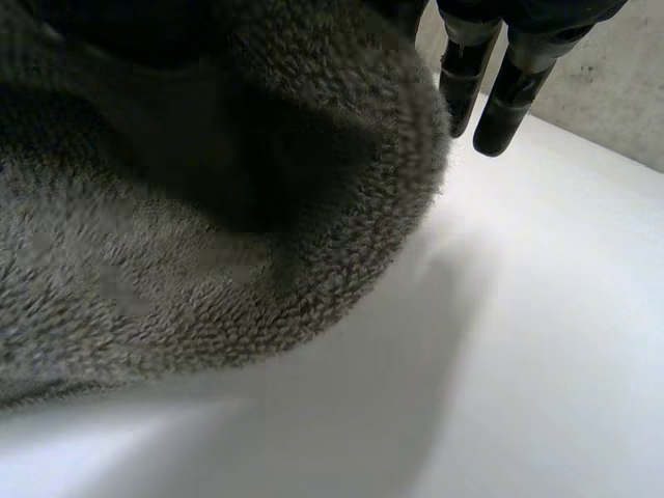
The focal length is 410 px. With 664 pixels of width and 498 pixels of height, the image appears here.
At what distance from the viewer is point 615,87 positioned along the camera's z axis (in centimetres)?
51.0

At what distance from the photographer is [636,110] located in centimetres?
50.7

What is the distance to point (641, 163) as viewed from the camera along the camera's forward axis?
1.715 feet

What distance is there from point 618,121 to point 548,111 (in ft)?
0.278

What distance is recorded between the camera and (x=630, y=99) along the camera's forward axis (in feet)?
1.661

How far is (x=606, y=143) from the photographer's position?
53.7 centimetres

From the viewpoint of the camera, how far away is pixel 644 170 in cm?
48.8

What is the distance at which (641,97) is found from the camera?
499 mm

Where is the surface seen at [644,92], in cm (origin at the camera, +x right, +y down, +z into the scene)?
(38.8, -18.8, 49.6)

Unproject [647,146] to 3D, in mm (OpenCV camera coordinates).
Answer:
(405, -125, 513)

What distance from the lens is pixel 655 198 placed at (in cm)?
39.7

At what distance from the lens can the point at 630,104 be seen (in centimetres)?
50.8

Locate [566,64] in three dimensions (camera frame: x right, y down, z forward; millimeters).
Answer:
(313, -237, 531)
